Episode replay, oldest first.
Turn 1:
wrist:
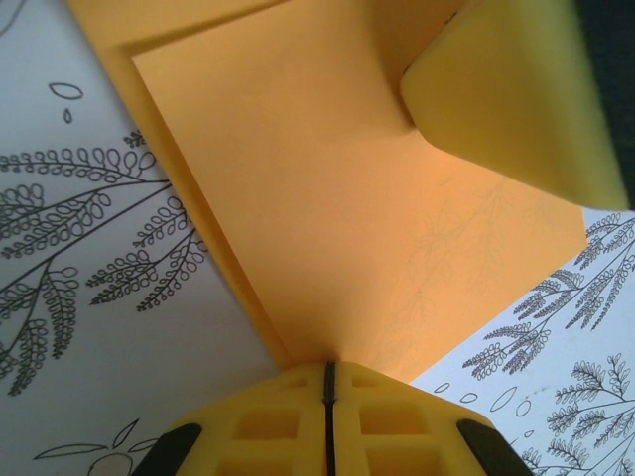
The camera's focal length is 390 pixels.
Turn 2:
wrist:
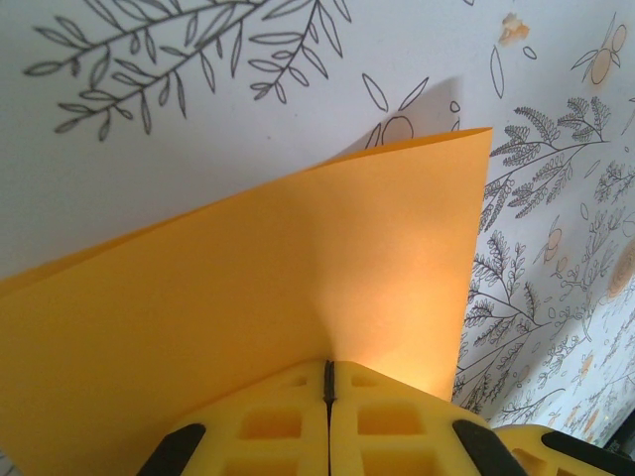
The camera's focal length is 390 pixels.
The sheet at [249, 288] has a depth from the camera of 2.8 inches.
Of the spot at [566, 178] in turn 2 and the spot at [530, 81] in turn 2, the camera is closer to the spot at [530, 81] in turn 2.
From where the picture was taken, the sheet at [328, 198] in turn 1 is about 3.2 inches away.
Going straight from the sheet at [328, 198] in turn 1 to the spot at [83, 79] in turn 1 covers 1.9 inches.
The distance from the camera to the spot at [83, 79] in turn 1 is 2.5 inches.
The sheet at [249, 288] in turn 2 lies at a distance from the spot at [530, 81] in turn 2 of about 3.6 inches.
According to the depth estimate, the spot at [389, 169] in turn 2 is 3.1 inches from the camera.
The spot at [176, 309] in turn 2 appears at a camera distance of 2.6 inches.
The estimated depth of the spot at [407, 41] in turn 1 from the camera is 3.2 inches.
